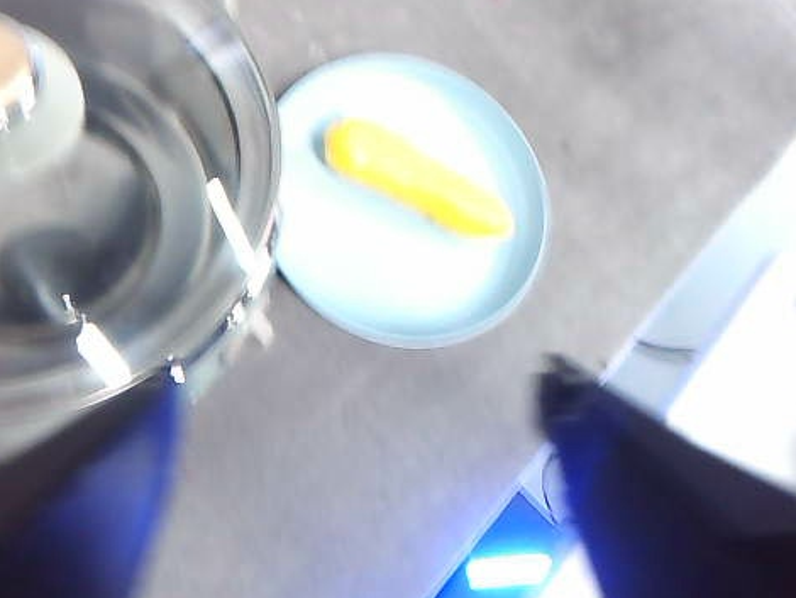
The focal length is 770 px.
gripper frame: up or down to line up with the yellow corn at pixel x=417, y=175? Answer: down
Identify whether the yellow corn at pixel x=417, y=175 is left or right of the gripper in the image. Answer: right
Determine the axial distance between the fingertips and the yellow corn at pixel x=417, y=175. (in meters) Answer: 0.357
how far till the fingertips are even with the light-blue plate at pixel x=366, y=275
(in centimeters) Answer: 33.1
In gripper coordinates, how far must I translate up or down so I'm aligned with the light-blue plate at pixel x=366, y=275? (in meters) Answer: down by 0.128
